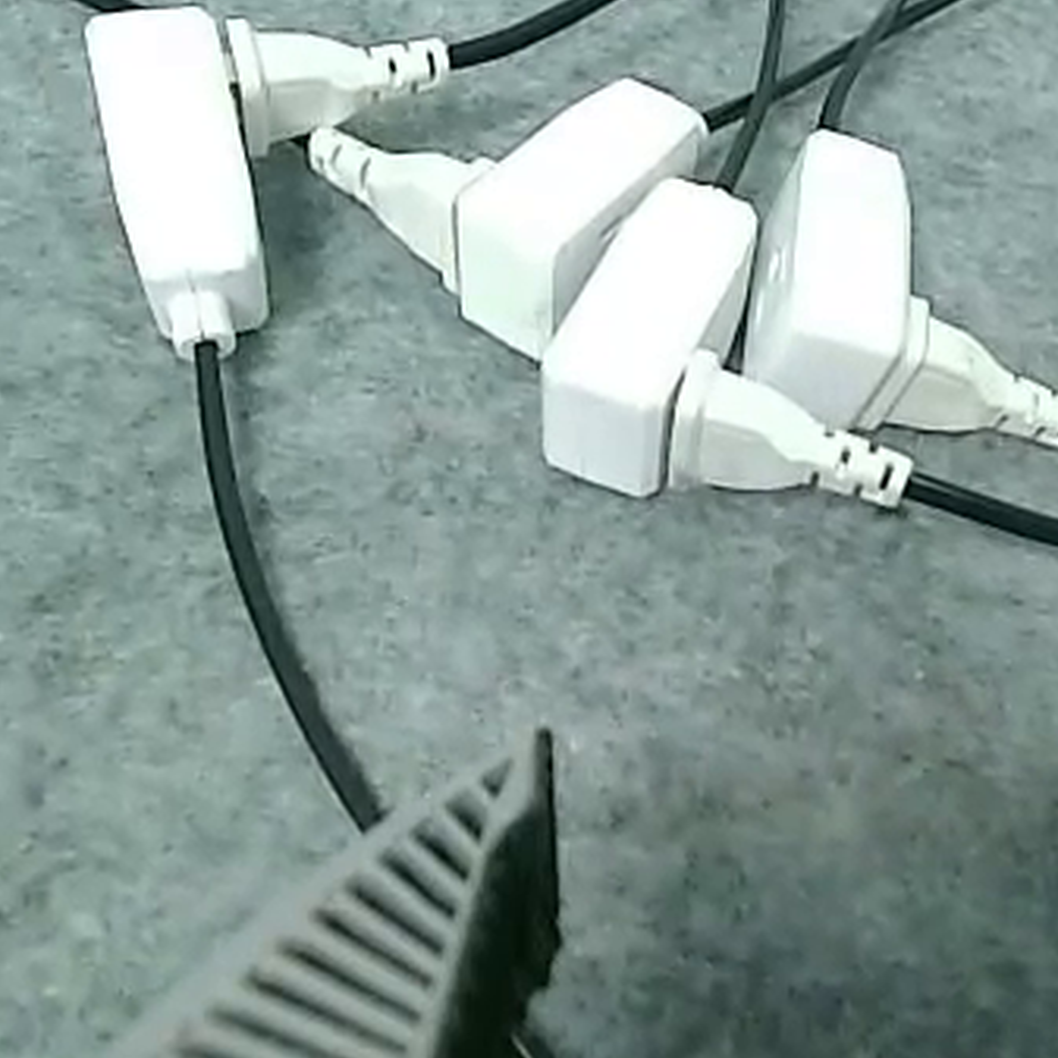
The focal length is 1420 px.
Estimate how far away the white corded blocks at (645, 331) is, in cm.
20.5
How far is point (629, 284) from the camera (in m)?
0.196
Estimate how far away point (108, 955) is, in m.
0.172
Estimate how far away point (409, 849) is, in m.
0.107
